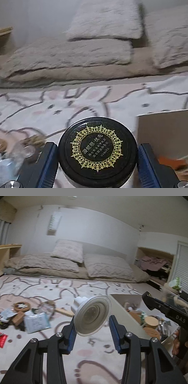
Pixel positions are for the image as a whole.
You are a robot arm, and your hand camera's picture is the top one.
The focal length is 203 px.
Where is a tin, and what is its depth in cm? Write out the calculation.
Pixel: (97, 155)
Opposite edges: (58, 156), (137, 153)
Size in the image = sqrt((137 - 58)**2 + (156 - 153)**2) = 79 px
Real size ~ 4.5 cm
Depth = focal length * real size / size in the image = 203 * 4.5 / 79 = 11.6 cm
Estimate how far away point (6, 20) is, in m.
1.31
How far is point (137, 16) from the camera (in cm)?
97.6
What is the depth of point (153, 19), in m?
0.99
